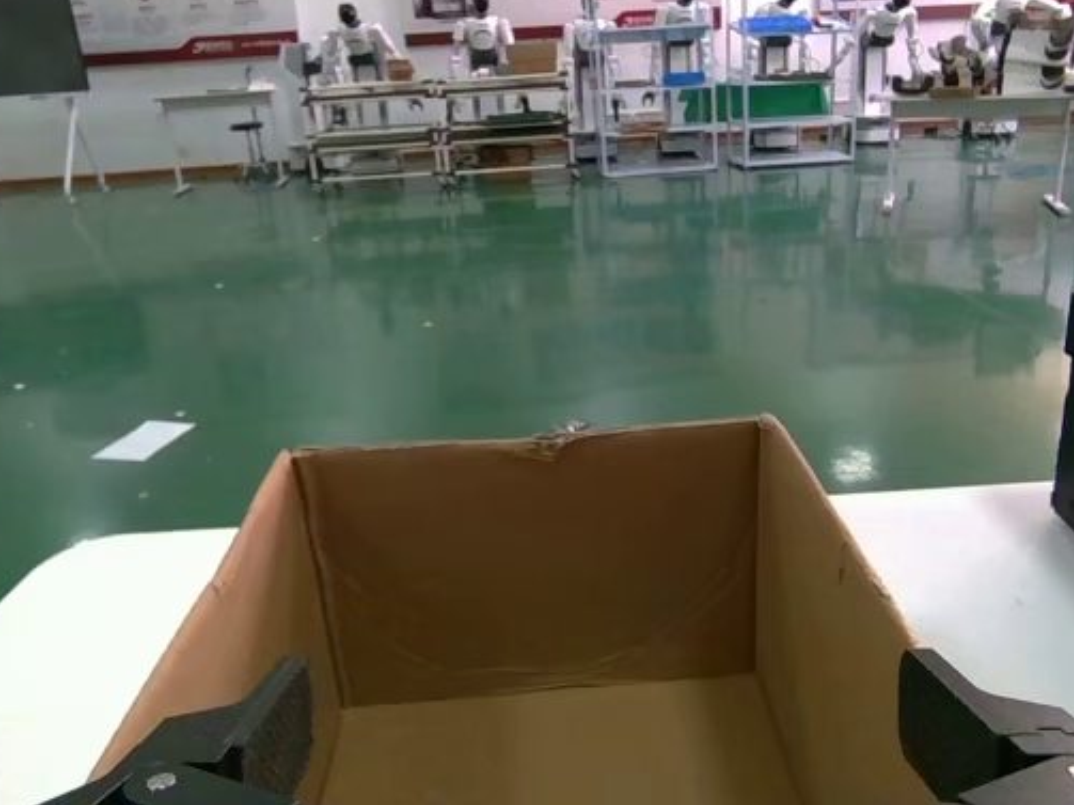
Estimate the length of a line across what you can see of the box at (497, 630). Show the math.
True size ≈ 24.8 cm
Opposite edges: (177, 632), (905, 628)
Apparent size = sqrt((905 - 177)^2 + (632 - 628)^2) = 728 px
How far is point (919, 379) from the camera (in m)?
2.607
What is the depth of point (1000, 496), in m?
0.619
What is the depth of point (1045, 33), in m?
4.337
